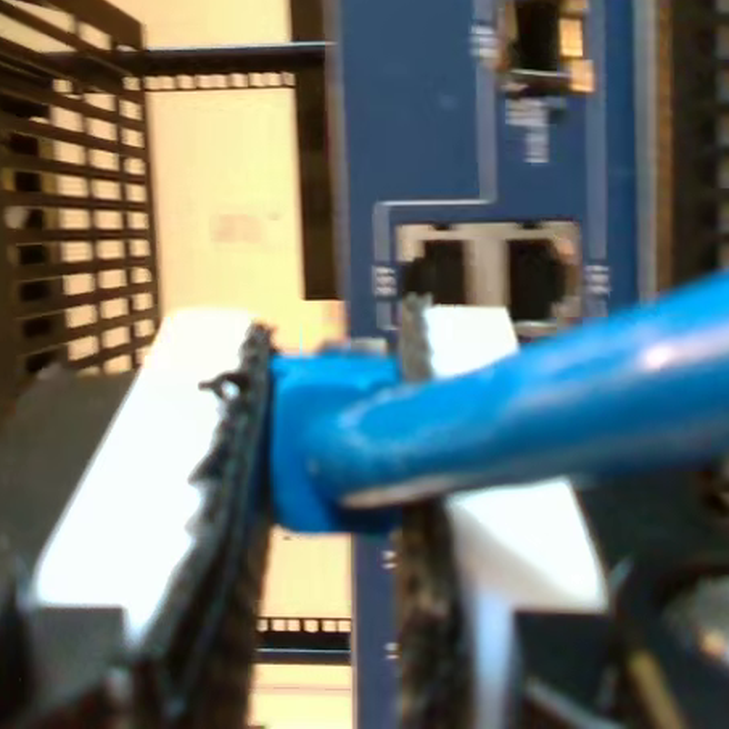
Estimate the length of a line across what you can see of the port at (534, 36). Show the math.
Physical span ≈ 1.2 cm
Opposite edges: (500, 39), (582, 34)
Span in the image = √((582 − 500)² + (39 − 34)²) = 82 px
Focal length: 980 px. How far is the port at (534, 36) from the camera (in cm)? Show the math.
Distance = focal length × physical span ÷ span in the image = 980 × 1.2 ÷ 82 = 14.3 cm
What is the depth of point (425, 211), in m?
0.145
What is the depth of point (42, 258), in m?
0.399
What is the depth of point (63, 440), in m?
0.079
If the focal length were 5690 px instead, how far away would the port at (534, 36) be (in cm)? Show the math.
Distance = focal length × physical span ÷ span in the image = 5690 × 1.2 ÷ 82 = 83.3 cm
